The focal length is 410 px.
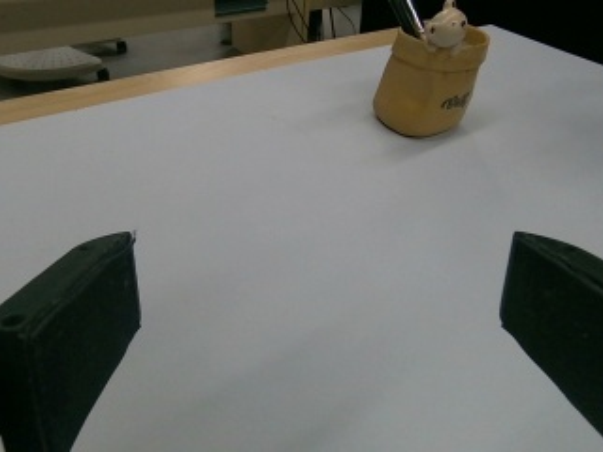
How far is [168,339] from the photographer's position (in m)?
0.199

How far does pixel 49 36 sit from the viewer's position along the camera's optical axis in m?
1.190

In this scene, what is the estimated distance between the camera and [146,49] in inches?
78.93

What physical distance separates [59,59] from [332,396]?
74.91 inches

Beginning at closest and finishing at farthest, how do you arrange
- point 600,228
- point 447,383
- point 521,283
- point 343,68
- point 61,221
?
point 521,283 < point 447,383 < point 61,221 < point 600,228 < point 343,68

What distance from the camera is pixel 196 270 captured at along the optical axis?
23.3 cm

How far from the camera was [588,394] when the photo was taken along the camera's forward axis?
0.078 m

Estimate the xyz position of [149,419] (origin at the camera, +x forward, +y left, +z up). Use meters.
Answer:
(0.170, 0.065, -0.083)

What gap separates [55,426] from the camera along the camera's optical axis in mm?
60

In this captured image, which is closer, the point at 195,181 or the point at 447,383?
the point at 447,383

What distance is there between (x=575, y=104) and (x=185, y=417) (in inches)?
18.84

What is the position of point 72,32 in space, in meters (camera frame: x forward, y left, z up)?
(1.225, 0.714, 0.603)

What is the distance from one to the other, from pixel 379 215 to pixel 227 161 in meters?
0.124

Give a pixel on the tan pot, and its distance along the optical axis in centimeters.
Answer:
(430, 83), 33.1 centimeters

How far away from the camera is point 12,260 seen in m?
0.226

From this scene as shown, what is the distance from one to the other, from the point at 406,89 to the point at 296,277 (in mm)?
199

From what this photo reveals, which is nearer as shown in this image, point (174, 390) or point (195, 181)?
point (174, 390)

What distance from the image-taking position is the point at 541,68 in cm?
51.2
